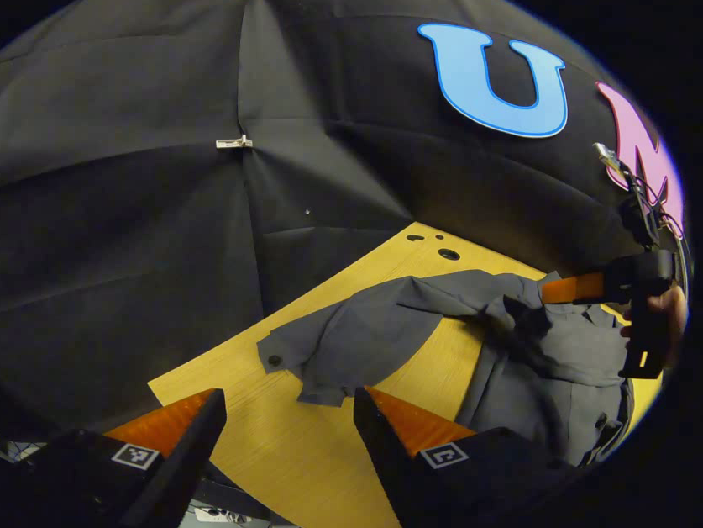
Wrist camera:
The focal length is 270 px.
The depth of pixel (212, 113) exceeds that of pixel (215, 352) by 183mm.
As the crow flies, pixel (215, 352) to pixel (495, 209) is 672mm.
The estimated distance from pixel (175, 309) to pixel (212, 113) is 566mm.
